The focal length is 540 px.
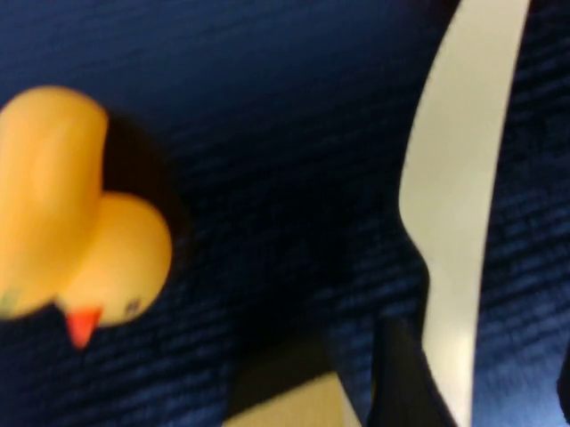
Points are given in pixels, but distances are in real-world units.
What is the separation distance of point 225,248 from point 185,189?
0.84 inches

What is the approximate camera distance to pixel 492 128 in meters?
0.157

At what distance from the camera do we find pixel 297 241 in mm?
160

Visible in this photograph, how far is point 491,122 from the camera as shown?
15.7 centimetres

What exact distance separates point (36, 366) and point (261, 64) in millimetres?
114

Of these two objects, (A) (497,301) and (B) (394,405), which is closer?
(B) (394,405)

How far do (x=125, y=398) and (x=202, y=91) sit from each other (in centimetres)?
9.6

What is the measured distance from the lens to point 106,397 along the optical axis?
6.51 inches

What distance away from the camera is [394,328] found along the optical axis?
104mm

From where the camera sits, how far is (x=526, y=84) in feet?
0.514

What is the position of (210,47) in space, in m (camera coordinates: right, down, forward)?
(-0.021, -0.051, 0.159)

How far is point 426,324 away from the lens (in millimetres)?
161

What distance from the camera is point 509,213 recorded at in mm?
160

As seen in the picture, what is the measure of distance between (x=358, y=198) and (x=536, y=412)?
0.276ft

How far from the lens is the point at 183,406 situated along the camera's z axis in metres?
0.166

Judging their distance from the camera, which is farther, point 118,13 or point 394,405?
point 118,13

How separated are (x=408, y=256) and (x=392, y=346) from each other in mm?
68

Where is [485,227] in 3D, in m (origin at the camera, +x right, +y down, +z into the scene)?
(0.060, 0.002, 0.159)

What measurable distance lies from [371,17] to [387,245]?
0.219ft

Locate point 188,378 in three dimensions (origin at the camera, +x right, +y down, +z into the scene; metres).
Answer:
(-0.028, 0.048, 0.165)
